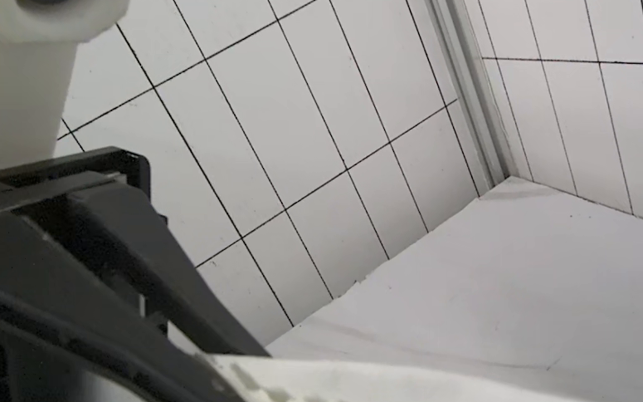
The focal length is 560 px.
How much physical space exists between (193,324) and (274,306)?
20.10 inches

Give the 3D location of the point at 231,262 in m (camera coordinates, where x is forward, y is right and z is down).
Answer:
(0.626, -0.093, 0.063)

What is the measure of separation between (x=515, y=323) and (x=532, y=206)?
6.81 inches

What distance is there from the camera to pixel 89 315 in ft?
0.430

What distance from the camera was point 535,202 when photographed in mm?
578

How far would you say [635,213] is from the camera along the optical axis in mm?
500

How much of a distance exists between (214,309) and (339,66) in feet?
1.634

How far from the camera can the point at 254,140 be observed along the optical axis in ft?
1.994

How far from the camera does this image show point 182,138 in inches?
23.09

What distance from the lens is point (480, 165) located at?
0.699 m

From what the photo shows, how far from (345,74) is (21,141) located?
1.592 feet

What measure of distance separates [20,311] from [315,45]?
20.23 inches

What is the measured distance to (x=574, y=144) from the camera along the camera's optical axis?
0.542 metres

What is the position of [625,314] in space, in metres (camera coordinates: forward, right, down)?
(0.390, 0.231, 0.080)

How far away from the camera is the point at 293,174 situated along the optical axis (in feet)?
2.056

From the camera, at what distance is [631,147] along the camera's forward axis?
0.465 m

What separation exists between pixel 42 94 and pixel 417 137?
0.542 m

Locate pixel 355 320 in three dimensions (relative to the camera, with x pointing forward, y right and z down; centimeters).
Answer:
(56.1, 3.8, 11.3)
